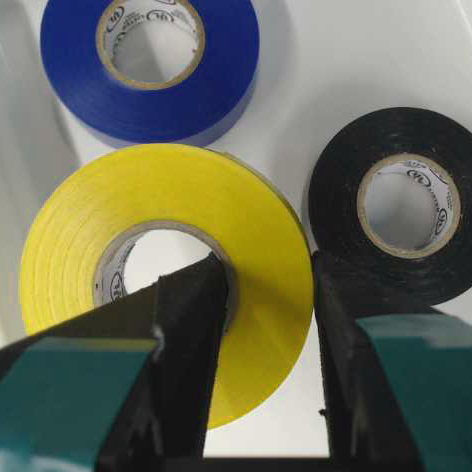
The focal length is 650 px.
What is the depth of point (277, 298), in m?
0.14
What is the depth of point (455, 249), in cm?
22.2
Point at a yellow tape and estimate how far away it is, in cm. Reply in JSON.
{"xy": [265, 230], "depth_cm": 14.1}
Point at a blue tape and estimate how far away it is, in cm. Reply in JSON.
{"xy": [223, 61], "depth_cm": 22.5}
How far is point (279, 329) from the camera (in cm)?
14.8
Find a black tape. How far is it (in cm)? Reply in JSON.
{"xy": [335, 199], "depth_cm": 22.1}
